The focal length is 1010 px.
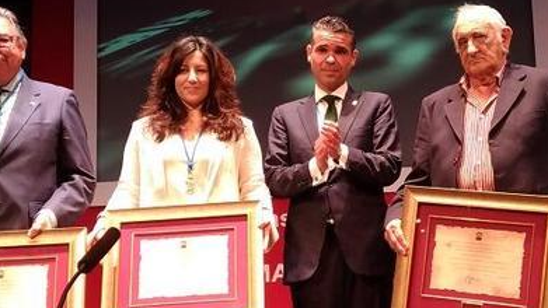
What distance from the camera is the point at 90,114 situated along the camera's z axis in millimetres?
5360

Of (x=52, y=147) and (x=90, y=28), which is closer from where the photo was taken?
(x=52, y=147)

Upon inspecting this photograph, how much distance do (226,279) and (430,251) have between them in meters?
0.57

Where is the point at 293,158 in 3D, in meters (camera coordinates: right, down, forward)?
(0.07, 0.02, 3.34)

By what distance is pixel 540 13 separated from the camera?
16.7 ft

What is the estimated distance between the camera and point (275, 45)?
17.7 ft

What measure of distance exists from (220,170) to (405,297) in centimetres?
75

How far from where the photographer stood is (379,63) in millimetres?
5263

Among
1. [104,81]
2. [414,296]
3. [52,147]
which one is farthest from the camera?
[104,81]

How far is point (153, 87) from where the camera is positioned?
329 cm

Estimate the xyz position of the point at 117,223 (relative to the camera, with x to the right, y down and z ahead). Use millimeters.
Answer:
(-450, 200, 2933)

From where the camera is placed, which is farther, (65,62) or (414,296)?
(65,62)

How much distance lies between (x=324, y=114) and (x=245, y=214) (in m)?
0.61

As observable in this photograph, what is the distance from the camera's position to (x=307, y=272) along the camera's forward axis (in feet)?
10.2

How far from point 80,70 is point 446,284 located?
10.5 feet

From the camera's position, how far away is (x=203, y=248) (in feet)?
9.43

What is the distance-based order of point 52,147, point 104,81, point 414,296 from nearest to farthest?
point 414,296
point 52,147
point 104,81

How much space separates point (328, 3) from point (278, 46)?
359mm

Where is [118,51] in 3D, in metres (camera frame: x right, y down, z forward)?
(-0.83, -0.55, 5.45)

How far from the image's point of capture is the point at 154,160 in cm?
316

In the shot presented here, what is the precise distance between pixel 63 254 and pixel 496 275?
1169 millimetres

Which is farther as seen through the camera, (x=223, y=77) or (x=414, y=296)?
(x=223, y=77)

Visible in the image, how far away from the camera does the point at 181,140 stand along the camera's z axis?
3176 millimetres
